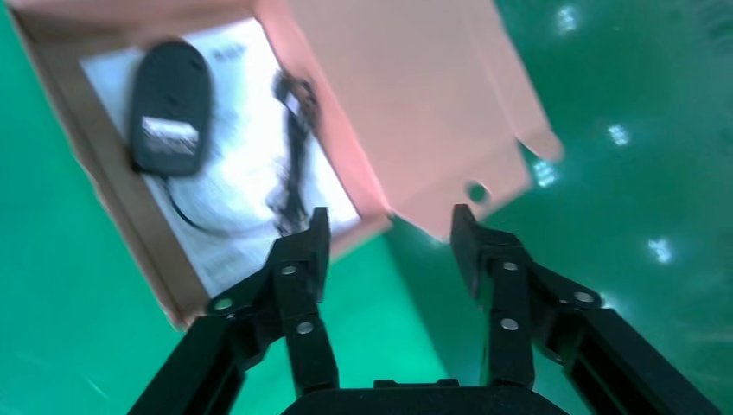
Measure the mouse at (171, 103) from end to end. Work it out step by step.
Real span ≈ 11.8 cm
Edges: (164, 178), (178, 40)
Span in the image = √((178 − 164)² + (178 − 40)²) = 139 px
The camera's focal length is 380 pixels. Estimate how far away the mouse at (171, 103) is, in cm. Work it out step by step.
Depth = focal length × real span / span in the image = 380 × 11.8 / 139 = 32.3 cm
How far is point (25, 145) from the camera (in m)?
0.265
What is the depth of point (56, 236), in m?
0.264
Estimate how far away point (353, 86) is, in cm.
33.3
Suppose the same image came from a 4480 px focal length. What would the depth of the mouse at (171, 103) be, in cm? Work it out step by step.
Depth = focal length × real span / span in the image = 4480 × 11.8 / 139 = 380.3 cm
